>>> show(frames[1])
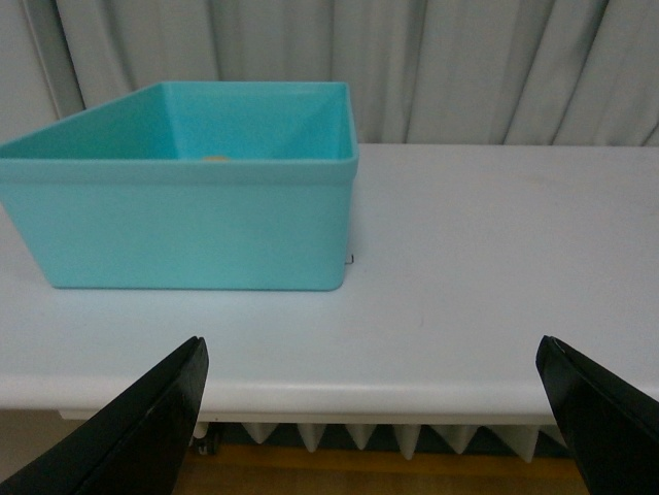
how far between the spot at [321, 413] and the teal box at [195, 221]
It's about 15.8 centimeters.
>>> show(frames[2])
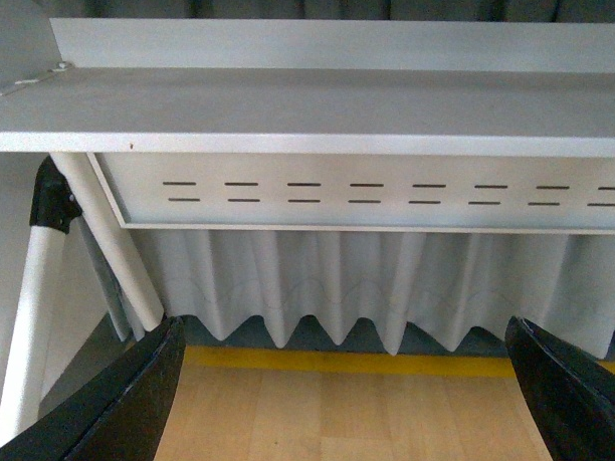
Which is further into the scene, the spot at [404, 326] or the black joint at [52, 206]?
The farther one is the spot at [404, 326].
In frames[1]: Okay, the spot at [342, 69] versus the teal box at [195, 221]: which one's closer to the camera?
Looks like the teal box at [195, 221].
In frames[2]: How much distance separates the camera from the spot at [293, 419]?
Estimated at 71.4 centimeters.
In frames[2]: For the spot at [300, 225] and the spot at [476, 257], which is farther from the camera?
The spot at [476, 257], by depth.
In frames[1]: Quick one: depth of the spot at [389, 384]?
That's 27.0 centimeters.
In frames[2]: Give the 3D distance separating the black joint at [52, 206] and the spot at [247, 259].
About 35.3 centimeters apart.
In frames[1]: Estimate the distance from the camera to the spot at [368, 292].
Looks like 34.7 centimeters.
